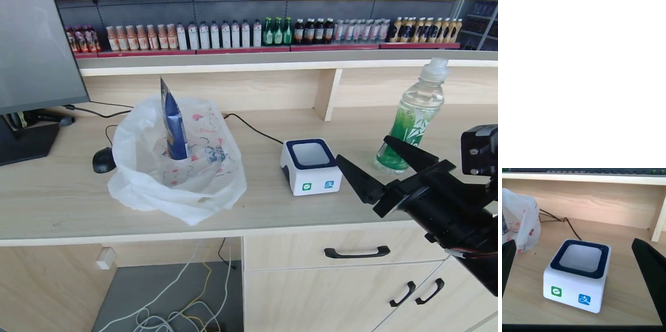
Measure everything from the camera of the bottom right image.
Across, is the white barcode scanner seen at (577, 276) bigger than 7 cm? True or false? true
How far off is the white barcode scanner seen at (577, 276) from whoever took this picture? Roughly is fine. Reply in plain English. Relative to the camera, the white barcode scanner seen at (577, 276) sits at a depth of 23 cm.
